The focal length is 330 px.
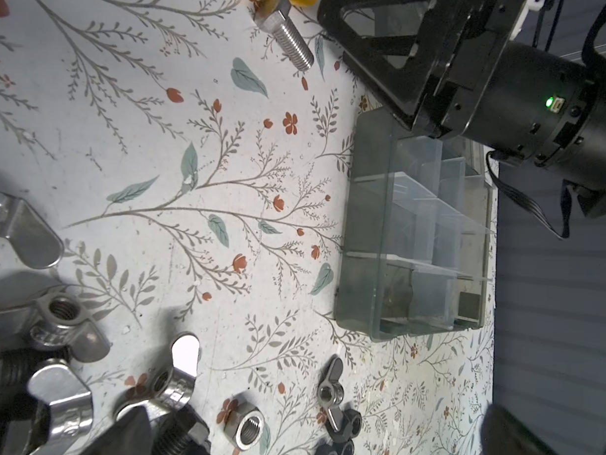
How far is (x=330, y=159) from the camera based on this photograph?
0.984 feet

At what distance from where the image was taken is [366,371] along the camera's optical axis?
0.34 meters

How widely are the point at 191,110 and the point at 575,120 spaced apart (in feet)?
0.73

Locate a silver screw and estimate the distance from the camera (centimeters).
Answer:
(287, 37), 24.5 centimeters

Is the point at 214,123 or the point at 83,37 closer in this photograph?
the point at 83,37

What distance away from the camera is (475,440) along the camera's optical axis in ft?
1.98

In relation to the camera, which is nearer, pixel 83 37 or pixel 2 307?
pixel 2 307

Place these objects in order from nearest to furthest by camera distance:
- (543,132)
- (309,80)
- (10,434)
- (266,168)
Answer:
(10,434), (543,132), (266,168), (309,80)

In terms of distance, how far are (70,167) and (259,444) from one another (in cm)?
21.0

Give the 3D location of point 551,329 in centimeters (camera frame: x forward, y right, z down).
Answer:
(64.9, 50.3, 19.2)

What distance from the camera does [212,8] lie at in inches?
8.48

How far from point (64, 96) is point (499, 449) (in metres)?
0.21

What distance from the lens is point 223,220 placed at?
22.2 centimetres

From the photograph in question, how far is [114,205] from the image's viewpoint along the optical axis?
176 mm

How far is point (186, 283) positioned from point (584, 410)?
2.563 ft

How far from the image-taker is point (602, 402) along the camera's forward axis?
58.6cm

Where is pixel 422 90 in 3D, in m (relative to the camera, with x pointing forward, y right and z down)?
(0.177, 0.064, -0.068)

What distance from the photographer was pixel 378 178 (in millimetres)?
288

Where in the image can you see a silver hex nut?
(245, 428)
